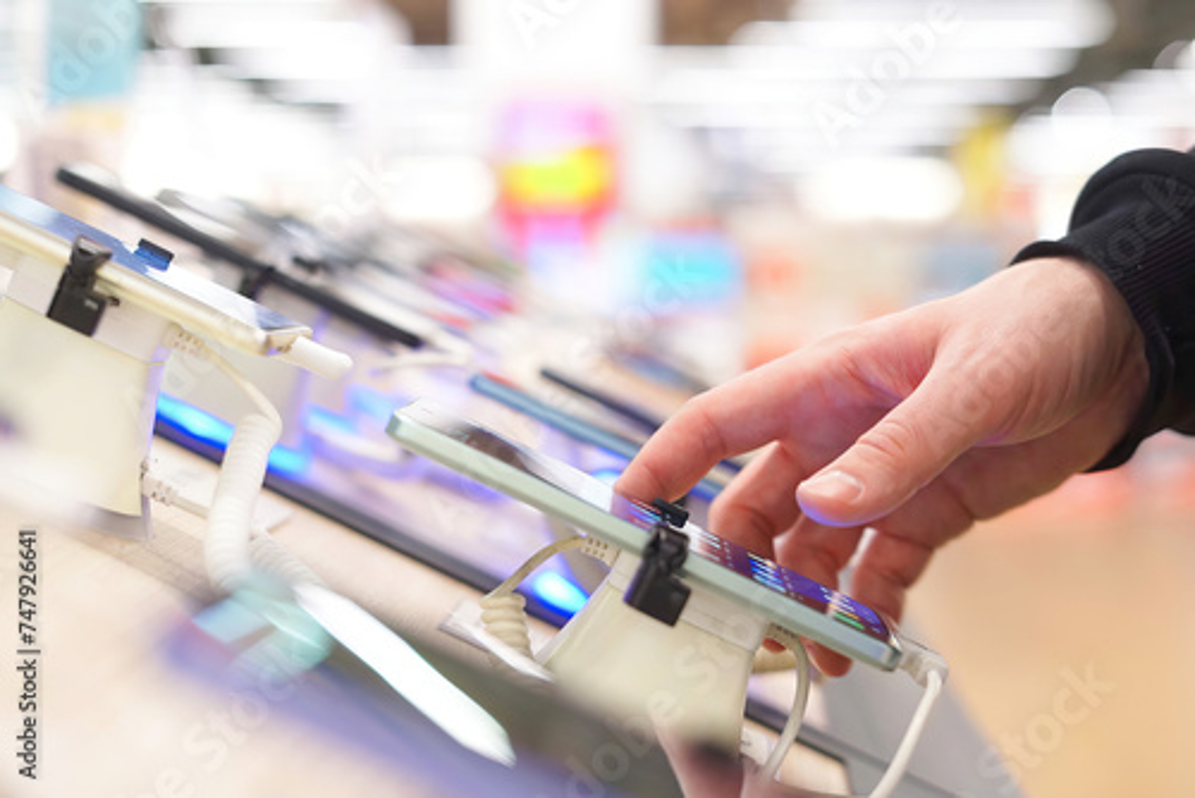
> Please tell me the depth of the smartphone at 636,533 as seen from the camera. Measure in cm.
around 39.9 cm
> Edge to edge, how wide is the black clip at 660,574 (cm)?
around 1.3 cm
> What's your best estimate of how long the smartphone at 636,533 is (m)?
around 0.141 m
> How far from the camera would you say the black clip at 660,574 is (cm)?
around 39.7 cm
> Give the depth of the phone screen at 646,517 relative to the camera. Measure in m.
around 0.422 m
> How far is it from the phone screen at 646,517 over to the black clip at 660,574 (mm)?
around 28 mm
